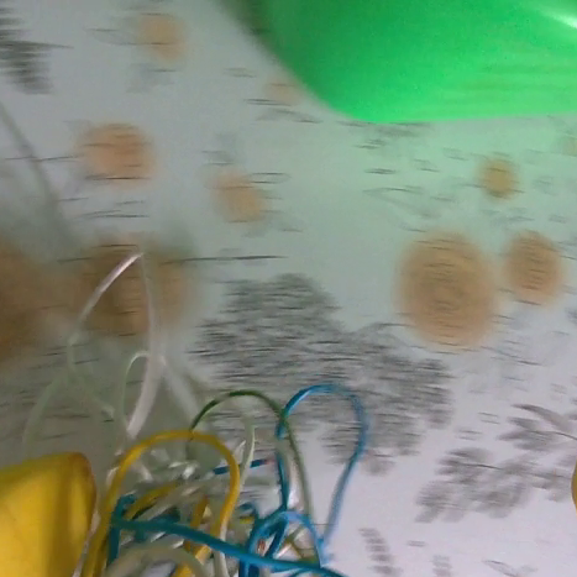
tool-frame planar gripper move to the green basket seen at (480, 50): Right: 1.3 in and up: 2.9 in.
the green basket seen at (480, 50) approach depth from the fingertips: 1.9 in.
